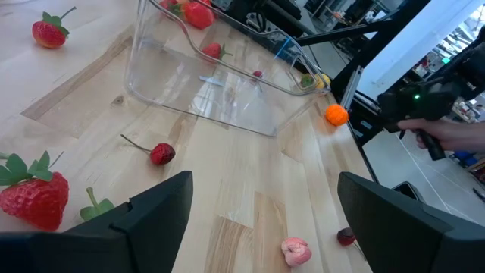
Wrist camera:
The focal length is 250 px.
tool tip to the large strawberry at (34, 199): 4.9 in
